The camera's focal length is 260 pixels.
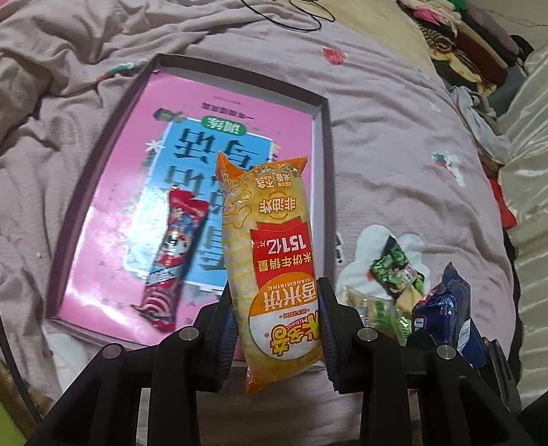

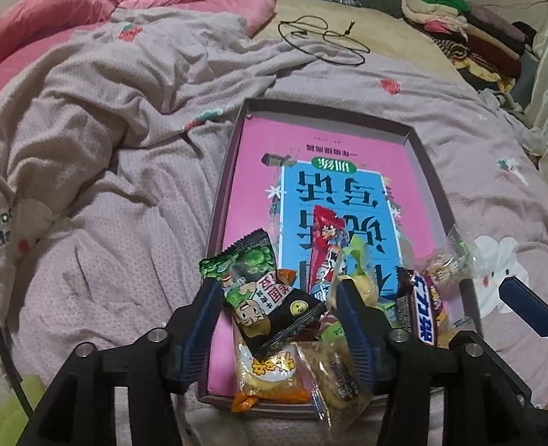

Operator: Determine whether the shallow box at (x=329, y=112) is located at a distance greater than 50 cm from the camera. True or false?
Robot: false
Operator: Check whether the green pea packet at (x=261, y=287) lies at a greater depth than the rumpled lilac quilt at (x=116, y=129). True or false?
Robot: false
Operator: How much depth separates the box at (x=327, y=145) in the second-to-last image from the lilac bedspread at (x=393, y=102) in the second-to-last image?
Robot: by 12.3 cm
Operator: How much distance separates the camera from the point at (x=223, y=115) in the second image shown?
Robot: It's roughly 27.9 cm from the lens.
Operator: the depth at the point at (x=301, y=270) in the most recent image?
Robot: Roughly 21.2 cm.
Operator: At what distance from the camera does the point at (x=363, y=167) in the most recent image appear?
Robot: I'd estimate 28.6 cm.
